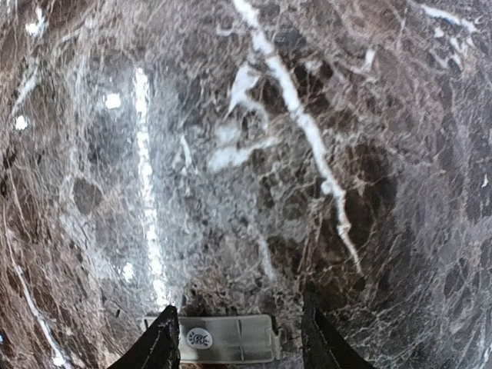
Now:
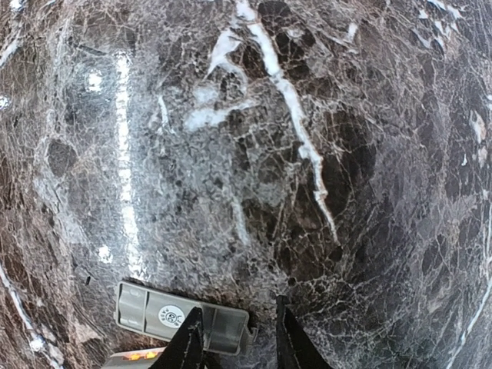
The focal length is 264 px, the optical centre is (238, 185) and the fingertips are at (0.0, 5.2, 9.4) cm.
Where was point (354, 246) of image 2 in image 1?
[377, 276]
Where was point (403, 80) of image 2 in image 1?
[423, 105]
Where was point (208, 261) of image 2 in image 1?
[235, 296]
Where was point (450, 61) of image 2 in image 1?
[467, 79]
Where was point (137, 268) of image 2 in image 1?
[166, 302]
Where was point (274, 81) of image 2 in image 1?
[295, 117]
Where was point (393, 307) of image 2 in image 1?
[416, 330]
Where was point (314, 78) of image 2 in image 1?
[334, 111]
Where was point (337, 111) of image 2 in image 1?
[358, 144]
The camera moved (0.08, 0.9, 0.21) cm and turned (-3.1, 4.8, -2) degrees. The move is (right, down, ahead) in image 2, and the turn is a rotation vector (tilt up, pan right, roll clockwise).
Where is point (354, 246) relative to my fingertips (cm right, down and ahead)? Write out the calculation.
Same point in image 1: (377, 276)
Lens distortion: too large to triangulate
Estimated depth ~ 9.7 cm
Right of the camera ~ 4.7 cm
Down from the camera ~ 2.5 cm
From the fingertips = (right, down, depth) - fingertips = (4.7, 2.5, 9.7) - (0.0, 5.2, 9.4) = (4.7, -2.7, 0.3) cm
Would the fingertips close on that exact spot? no
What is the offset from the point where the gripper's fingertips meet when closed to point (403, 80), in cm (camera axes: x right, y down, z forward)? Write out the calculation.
Same point in image 1: (423, 105)
Lens distortion: too large to triangulate
Estimated depth ~ 9.3 cm
Right of the camera ~ 7.2 cm
Down from the camera ~ -4.6 cm
From the fingertips = (right, down, depth) - fingertips = (7.2, -4.6, 9.3) - (0.0, 5.2, 9.4) = (7.2, -9.8, -0.1) cm
Would the fingertips close on that exact spot? no
